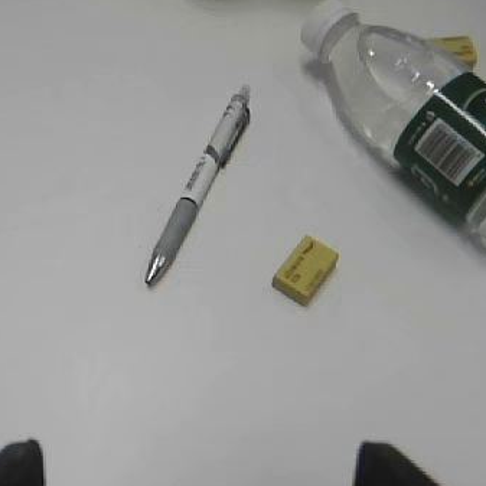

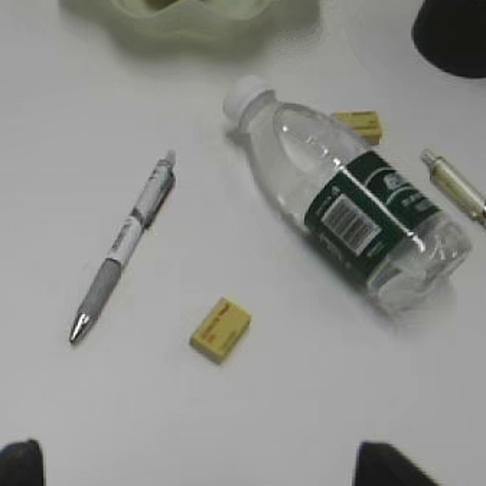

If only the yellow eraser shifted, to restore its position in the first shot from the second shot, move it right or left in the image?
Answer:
right
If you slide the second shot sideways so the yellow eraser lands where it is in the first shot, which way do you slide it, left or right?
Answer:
right
